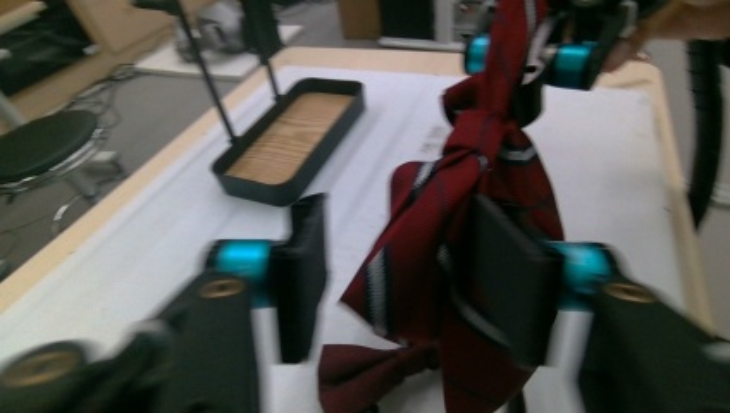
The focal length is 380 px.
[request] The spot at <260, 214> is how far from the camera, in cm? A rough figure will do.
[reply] 36 cm.
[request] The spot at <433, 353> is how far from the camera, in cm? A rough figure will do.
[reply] 22 cm.
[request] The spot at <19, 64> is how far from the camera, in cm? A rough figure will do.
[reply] 195 cm.
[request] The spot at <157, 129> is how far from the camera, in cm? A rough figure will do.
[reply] 179 cm.
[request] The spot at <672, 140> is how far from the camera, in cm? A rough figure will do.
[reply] 36 cm.
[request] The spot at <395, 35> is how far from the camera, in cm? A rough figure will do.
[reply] 204 cm.
